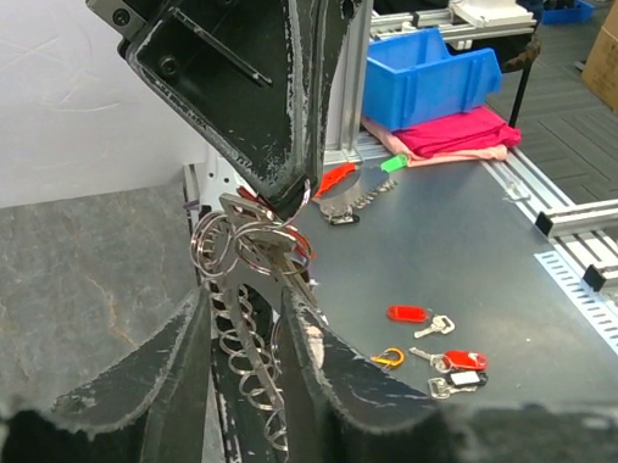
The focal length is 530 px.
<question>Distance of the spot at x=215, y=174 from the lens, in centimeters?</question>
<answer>Approx. 58.3 cm.</answer>
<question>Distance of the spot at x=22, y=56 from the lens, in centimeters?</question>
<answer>Approx. 71.6 cm.</answer>
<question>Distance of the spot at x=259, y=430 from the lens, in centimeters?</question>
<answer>Approx. 55.7 cm.</answer>
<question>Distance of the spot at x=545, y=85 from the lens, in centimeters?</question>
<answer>Approx. 298.5 cm.</answer>
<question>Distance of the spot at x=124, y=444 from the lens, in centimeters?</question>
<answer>Approx. 4.9 cm.</answer>
